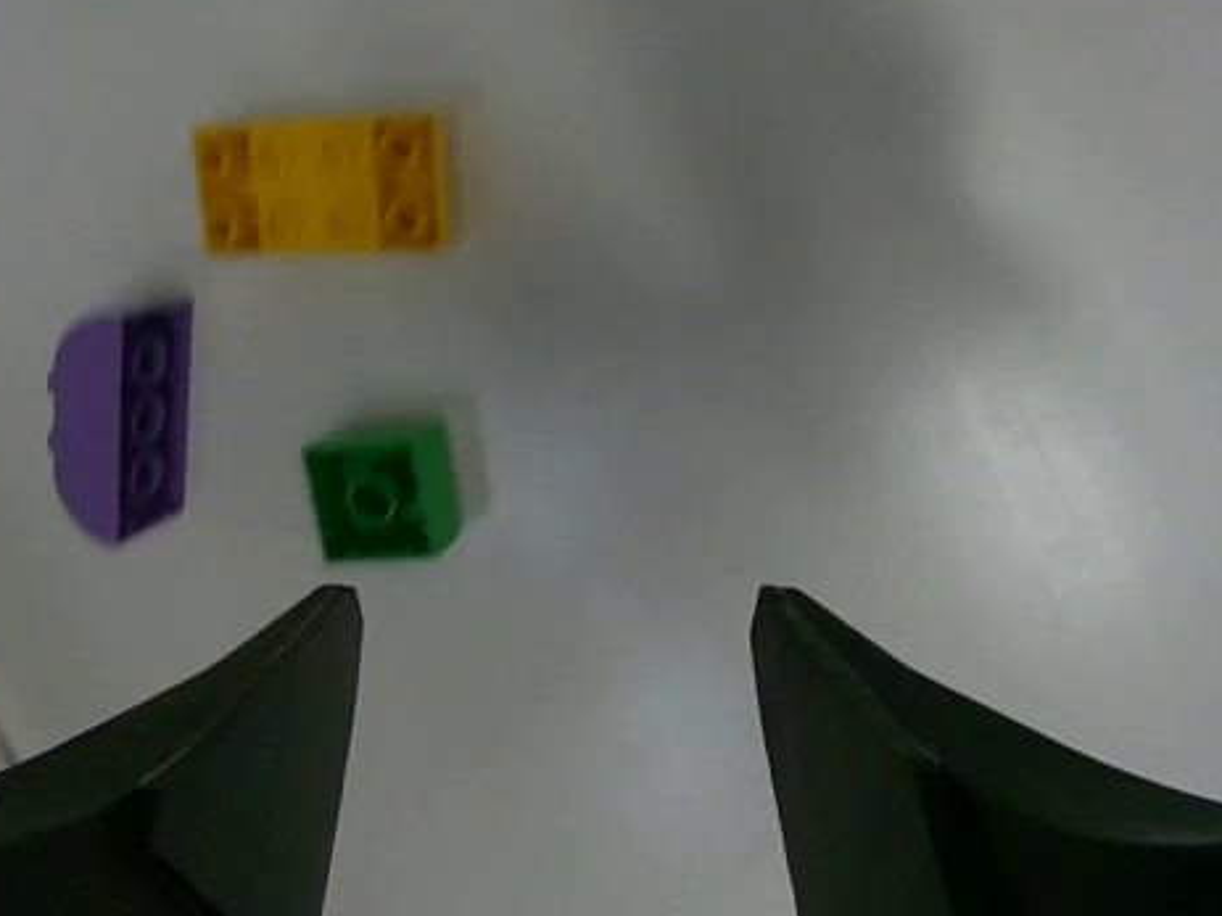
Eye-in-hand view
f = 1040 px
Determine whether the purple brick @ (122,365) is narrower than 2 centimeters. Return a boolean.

false

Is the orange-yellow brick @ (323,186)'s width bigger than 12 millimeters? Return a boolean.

true

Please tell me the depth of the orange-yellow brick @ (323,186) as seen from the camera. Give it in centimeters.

24.3

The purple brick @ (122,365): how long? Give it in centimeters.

5.9

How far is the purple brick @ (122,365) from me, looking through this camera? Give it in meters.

0.257

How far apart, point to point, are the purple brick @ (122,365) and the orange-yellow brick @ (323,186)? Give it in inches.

2.7

